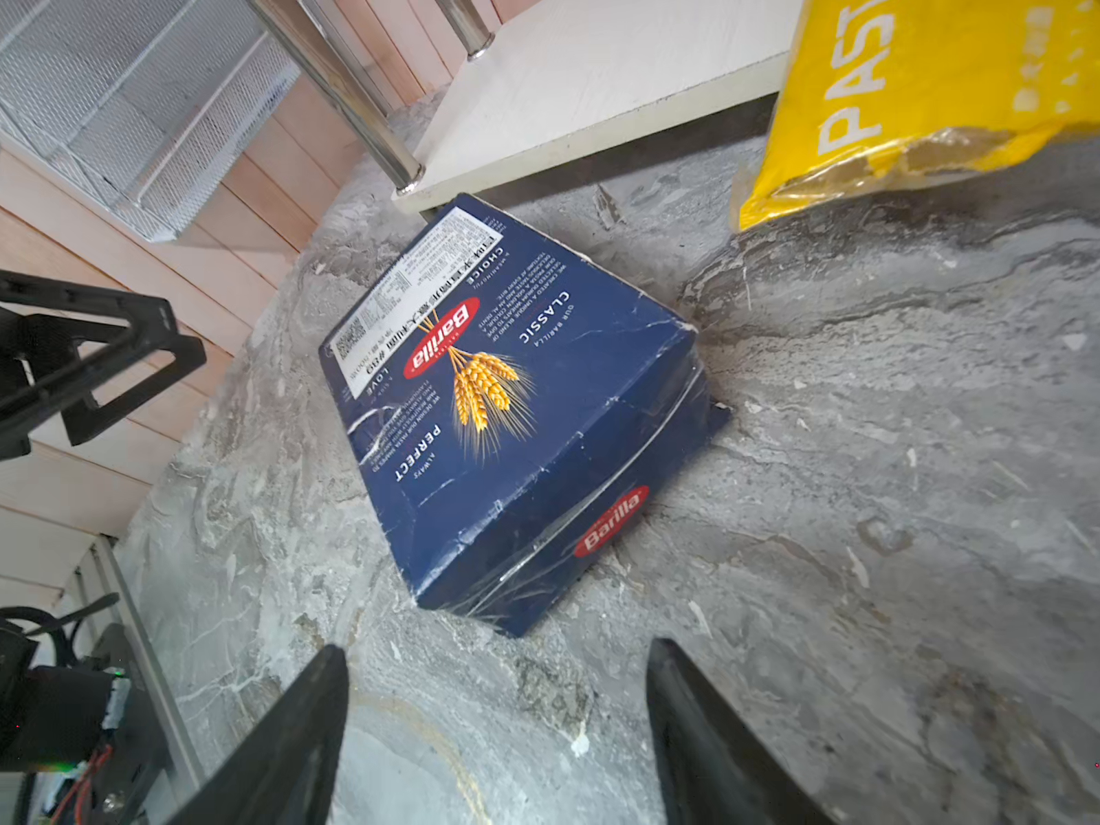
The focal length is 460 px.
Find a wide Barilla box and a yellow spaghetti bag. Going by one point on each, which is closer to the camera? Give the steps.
Wide Barilla box: pixel (515, 376), depth ≈ 19.1 cm
Yellow spaghetti bag: pixel (928, 93), depth ≈ 12.0 cm
Comparison: 12.0 < 19.1
Closer: yellow spaghetti bag
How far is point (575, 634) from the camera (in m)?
0.199
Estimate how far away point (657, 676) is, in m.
0.092
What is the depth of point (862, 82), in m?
0.135
